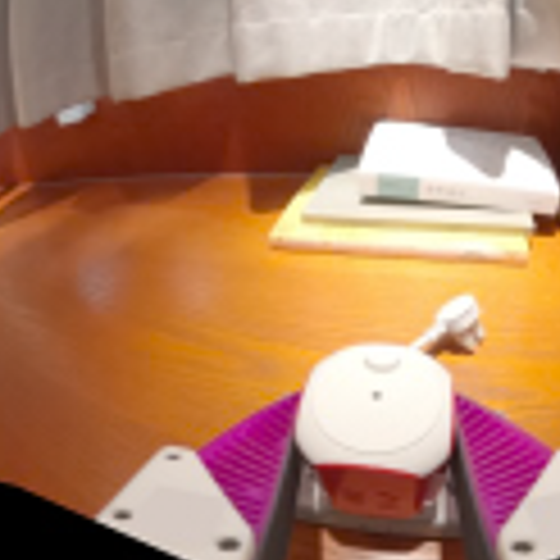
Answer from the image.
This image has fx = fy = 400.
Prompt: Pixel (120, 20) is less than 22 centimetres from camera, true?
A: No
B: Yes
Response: A: No

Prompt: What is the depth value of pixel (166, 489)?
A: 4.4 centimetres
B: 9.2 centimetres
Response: B: 9.2 centimetres

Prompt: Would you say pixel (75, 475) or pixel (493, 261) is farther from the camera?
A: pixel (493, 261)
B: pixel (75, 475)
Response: A: pixel (493, 261)

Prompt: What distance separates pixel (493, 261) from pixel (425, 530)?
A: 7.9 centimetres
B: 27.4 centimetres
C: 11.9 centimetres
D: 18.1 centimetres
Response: B: 27.4 centimetres

